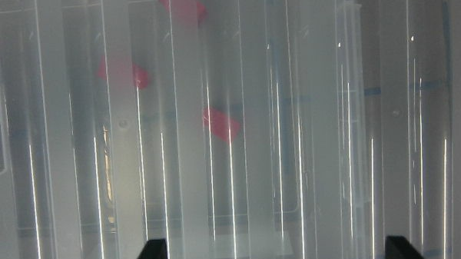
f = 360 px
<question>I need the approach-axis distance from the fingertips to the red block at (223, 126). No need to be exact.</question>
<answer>Approx. 6 inches.</answer>
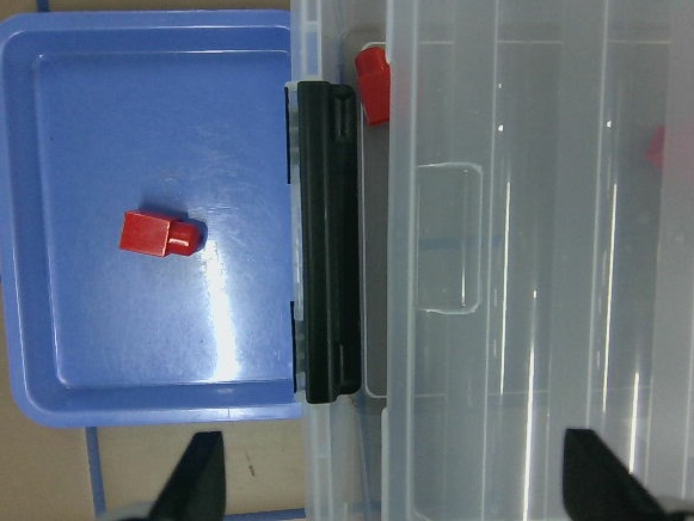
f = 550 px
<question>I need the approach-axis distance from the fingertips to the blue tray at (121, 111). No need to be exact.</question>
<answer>Approx. 12 inches.</answer>
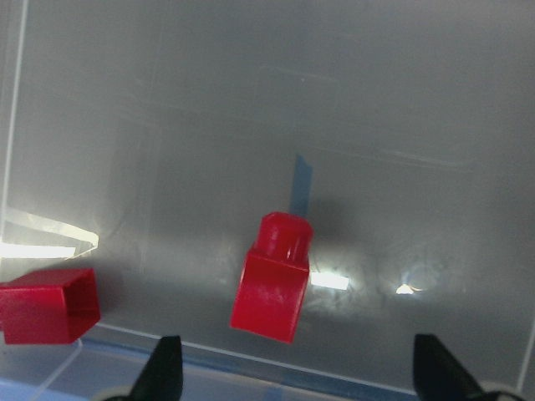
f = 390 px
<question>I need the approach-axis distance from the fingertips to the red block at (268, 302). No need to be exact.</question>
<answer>Approx. 1 inch.</answer>
